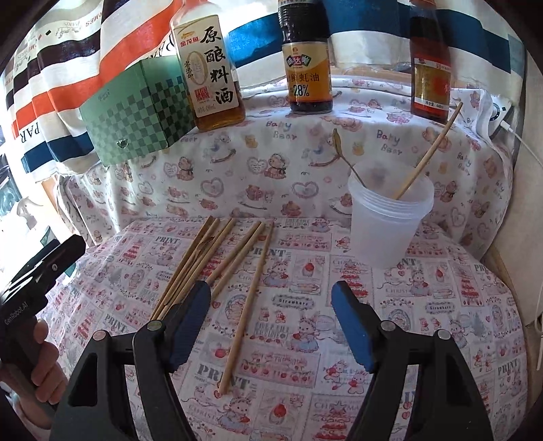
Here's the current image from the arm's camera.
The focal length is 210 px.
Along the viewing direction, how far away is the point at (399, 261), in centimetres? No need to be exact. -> Around 23 cm
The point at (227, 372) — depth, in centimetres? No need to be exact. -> Around 16 cm
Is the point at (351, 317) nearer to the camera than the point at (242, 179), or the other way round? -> The point at (351, 317)
